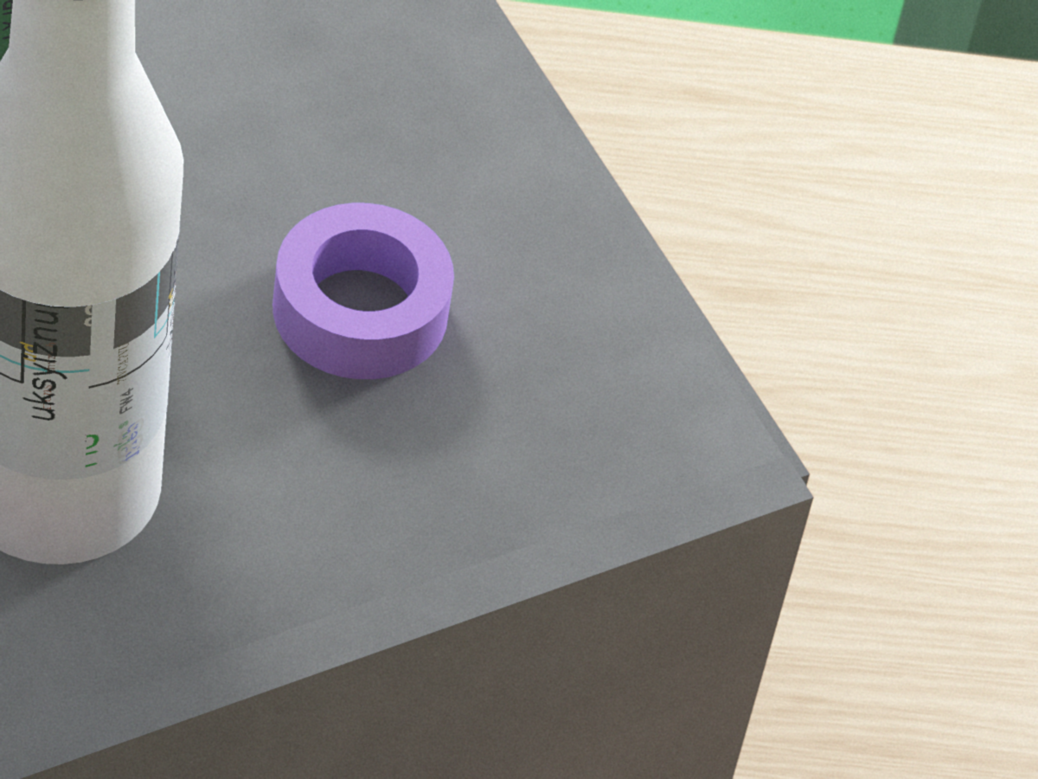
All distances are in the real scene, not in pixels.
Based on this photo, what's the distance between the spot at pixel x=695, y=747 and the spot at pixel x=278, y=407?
Around 19.0 cm, point to point.

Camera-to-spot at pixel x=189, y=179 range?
I'd estimate 120.2 cm.

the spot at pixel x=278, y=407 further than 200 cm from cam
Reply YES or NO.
NO.

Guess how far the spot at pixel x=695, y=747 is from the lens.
124.1 cm or so.

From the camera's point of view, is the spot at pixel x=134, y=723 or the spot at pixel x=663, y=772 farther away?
That's the spot at pixel x=663, y=772.

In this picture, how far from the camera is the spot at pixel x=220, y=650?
Around 109.5 cm.

